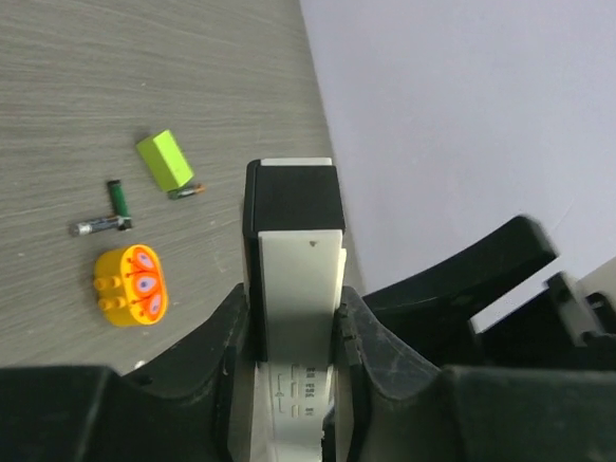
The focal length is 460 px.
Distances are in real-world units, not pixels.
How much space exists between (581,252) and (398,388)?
30.21 inches

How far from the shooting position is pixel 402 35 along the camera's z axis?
0.764 meters

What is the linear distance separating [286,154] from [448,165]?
11.30 inches

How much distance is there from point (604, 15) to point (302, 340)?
747mm

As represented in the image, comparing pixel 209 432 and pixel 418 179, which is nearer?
pixel 209 432

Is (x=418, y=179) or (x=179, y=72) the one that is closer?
(x=179, y=72)

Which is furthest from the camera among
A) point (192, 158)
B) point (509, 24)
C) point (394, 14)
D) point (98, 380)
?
point (394, 14)

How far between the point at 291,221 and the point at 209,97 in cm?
45.8

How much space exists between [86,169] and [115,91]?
0.282 feet

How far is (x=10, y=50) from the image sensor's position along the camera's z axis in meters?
0.324

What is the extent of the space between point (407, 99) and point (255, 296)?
0.727m

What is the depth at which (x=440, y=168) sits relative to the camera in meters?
0.777

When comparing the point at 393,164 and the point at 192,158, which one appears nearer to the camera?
the point at 192,158

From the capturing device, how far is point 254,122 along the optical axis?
601 mm

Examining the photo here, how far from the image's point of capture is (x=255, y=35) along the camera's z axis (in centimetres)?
64.0

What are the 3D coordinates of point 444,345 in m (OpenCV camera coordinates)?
(0.063, 0.052, 0.210)

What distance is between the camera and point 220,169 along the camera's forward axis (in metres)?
0.520

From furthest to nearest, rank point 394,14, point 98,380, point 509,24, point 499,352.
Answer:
point 394,14 → point 509,24 → point 499,352 → point 98,380

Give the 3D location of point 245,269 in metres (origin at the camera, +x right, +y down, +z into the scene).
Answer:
(-0.016, 0.010, 0.114)

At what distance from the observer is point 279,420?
161 millimetres

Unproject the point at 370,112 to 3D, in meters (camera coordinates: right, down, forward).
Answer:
(0.109, -0.208, 0.807)

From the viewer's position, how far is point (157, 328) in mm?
402

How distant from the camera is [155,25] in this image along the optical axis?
18.33 inches
